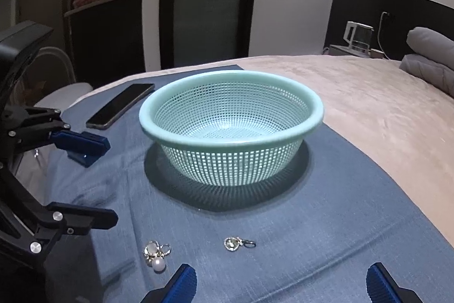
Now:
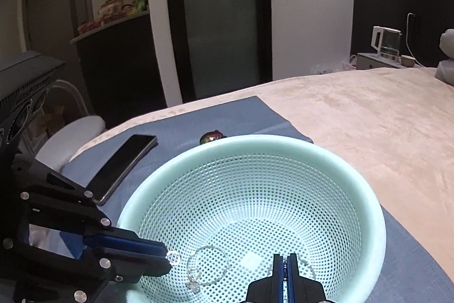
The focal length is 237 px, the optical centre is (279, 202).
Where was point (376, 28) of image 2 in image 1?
[349, 23]
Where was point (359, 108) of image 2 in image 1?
[320, 78]
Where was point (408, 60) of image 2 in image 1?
[377, 53]
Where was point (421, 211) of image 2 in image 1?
[361, 134]
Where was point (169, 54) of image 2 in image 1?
[154, 33]
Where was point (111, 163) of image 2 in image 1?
[114, 102]
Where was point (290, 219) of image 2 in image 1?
[260, 127]
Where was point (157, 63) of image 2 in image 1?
[142, 41]
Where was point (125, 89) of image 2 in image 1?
[109, 64]
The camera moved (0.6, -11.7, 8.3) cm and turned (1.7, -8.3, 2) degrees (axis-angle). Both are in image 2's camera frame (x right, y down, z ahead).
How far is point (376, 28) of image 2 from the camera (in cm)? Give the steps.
Match in image 1: (349, 23)
Lens distortion: too large to triangulate
Depth ≈ 112.1 cm
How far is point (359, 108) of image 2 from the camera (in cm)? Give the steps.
Match in image 1: (320, 78)
Lens distortion: too large to triangulate
Depth ≈ 48.0 cm
